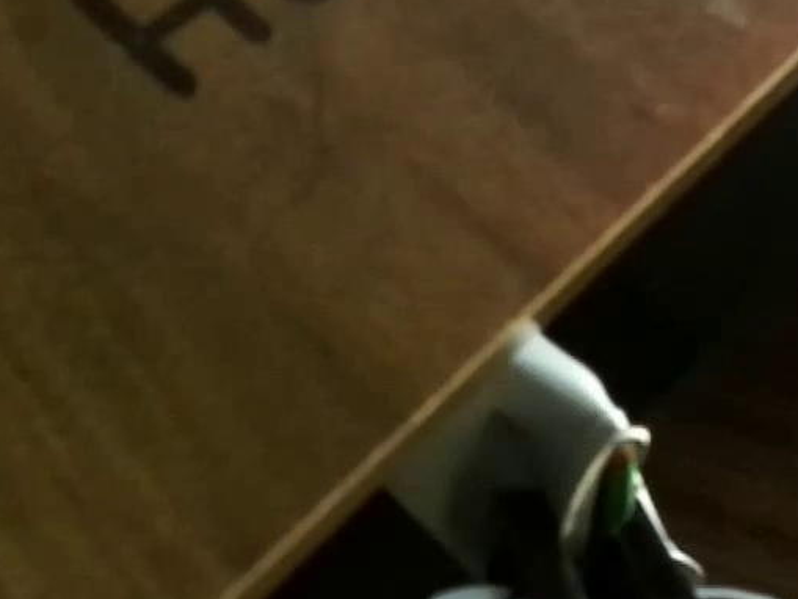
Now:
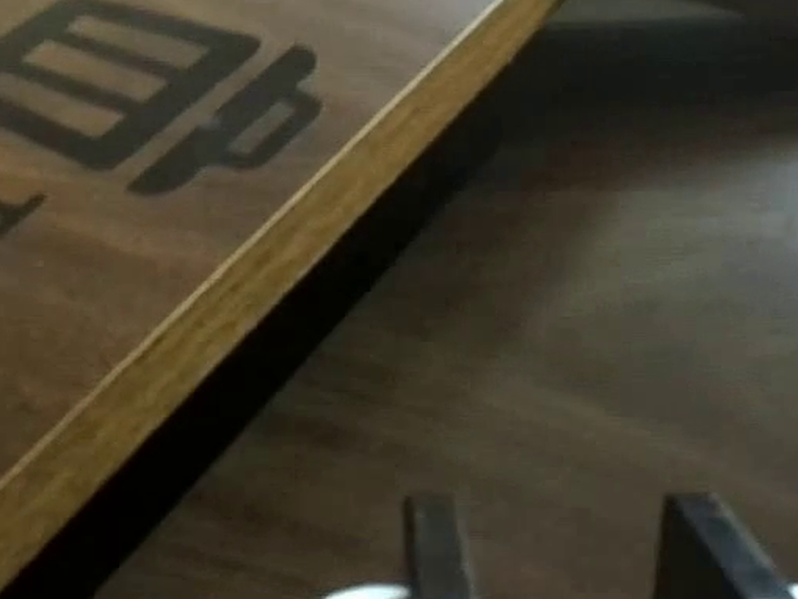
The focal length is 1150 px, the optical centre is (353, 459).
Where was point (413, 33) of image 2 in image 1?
out of view
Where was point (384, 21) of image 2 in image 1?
out of view
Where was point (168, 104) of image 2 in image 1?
out of view
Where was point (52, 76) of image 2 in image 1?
out of view
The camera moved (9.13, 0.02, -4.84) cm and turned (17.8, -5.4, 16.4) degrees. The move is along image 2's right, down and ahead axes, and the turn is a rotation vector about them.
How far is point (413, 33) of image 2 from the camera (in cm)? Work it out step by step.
In image 1: out of view, so can't triangulate
Estimated depth ≈ 25.3 cm
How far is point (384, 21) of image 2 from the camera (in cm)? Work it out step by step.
In image 1: out of view, so can't triangulate
Estimated depth ≈ 25.6 cm
